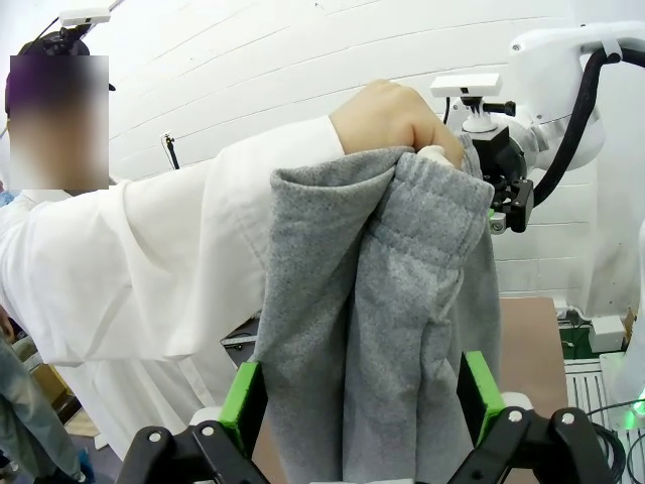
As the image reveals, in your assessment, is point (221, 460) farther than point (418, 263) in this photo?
No

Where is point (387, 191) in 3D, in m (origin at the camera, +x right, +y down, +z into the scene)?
(0.028, -0.022, 0.147)

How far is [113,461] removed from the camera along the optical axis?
5.110 ft

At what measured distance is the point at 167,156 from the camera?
7.804ft

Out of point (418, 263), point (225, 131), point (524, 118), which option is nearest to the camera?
point (418, 263)

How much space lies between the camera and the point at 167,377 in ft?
1.853

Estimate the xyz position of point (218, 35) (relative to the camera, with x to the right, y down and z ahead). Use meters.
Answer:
(-0.592, -1.216, 1.813)

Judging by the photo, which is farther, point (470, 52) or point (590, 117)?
point (470, 52)

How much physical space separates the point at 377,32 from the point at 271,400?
1.793 m

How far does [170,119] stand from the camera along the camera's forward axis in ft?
7.145

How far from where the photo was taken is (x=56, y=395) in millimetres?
2035

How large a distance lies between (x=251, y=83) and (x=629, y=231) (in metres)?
2.140

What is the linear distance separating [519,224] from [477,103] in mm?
134

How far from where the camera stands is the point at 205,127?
83.22 inches

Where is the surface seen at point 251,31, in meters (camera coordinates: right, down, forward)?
(-0.380, -1.180, 1.746)

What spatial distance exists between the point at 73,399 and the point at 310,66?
269.1 cm

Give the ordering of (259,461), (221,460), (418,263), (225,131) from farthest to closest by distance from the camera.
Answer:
1. (225,131)
2. (259,461)
3. (418,263)
4. (221,460)

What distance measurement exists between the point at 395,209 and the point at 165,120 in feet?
8.066

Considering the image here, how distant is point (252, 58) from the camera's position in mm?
1818

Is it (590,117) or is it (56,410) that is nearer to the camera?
(590,117)

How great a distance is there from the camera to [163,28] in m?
1.888

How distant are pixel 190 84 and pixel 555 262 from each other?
7.668ft

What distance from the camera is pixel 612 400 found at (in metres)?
0.558
